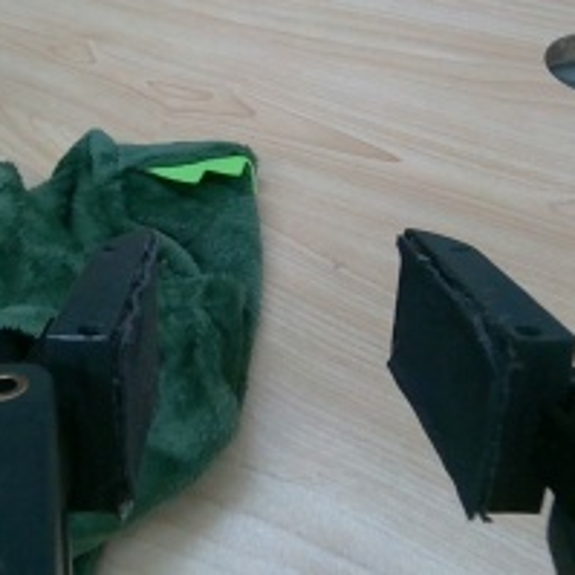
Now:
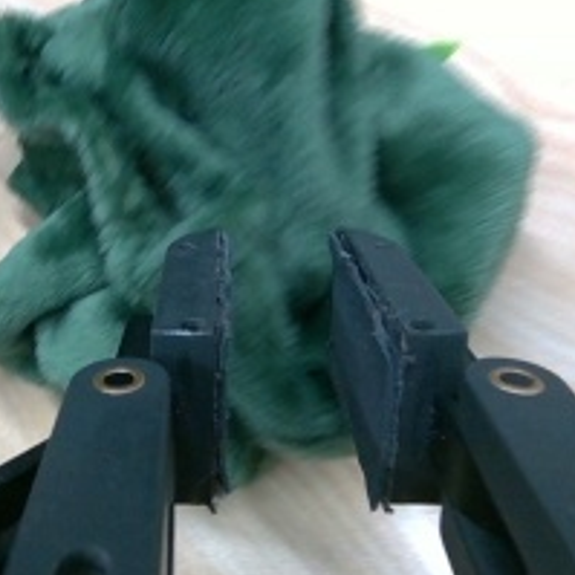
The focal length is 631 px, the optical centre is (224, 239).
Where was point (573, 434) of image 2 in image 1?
on the gripper
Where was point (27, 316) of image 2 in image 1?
moved
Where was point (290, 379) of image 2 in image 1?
moved
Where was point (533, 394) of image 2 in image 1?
on the gripper
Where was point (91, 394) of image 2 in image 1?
on the gripper
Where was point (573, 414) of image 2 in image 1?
on the gripper
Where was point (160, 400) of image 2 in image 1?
on the gripper
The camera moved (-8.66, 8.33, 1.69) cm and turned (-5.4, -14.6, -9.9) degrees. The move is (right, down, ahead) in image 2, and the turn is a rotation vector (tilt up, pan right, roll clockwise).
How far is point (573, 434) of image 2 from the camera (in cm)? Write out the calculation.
Match in image 1: it moves with the camera, so can't triangulate
Depth ≈ 5.9 cm
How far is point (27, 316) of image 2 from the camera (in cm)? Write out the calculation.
Match in image 1: it moved, so can't triangulate
Depth ≈ 14.2 cm
